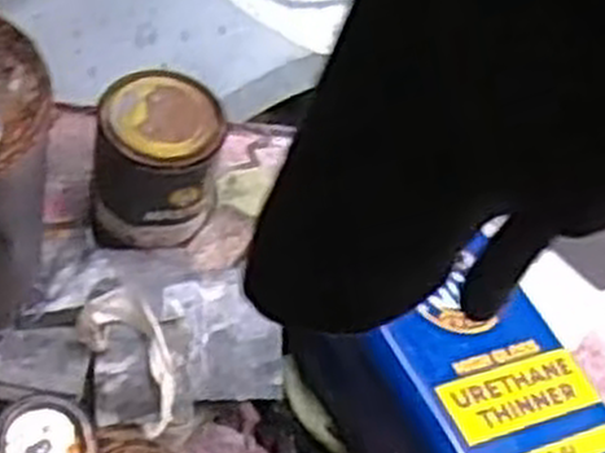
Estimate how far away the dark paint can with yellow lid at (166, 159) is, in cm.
85.3
